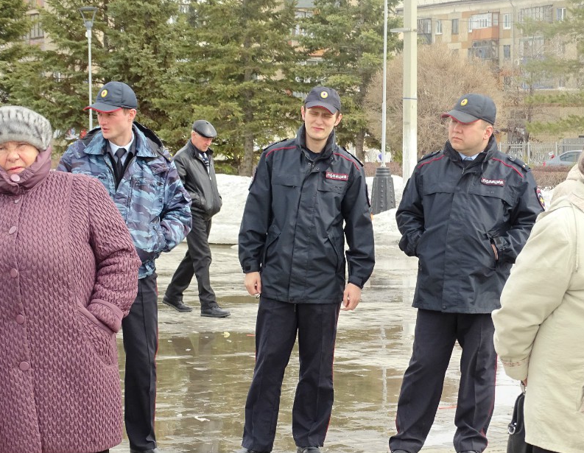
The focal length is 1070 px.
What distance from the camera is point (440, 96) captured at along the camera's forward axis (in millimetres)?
47781

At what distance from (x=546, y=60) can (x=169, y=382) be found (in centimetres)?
3416

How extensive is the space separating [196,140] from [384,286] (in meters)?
4.22

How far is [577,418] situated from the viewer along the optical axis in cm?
352

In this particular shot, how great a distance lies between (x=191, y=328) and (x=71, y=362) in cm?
722

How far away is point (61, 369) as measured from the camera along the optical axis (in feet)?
12.5

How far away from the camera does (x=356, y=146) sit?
5079cm

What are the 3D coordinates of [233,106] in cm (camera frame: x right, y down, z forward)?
(-241, -492, 4411)

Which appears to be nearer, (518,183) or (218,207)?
(518,183)

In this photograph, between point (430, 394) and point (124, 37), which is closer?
point (430, 394)

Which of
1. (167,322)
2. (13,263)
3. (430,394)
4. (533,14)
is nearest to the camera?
(13,263)

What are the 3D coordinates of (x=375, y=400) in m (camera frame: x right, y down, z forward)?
(0.62, 1.27, 7.84)

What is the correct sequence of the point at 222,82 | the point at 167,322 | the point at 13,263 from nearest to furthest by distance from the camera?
the point at 13,263 → the point at 167,322 → the point at 222,82

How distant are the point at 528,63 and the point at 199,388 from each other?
3617 cm

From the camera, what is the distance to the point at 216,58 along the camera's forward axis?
4567cm

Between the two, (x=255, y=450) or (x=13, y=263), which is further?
(x=255, y=450)

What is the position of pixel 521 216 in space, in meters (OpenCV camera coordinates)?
(1.33, -0.06, 6.20)

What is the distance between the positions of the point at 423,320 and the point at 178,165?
591 centimetres

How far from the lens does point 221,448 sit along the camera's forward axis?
21.2 feet

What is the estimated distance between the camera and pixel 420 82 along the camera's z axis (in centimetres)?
4884

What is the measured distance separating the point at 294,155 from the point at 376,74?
42.6 meters

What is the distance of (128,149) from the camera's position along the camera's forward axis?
6.09 meters

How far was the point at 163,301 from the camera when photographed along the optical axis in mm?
12900
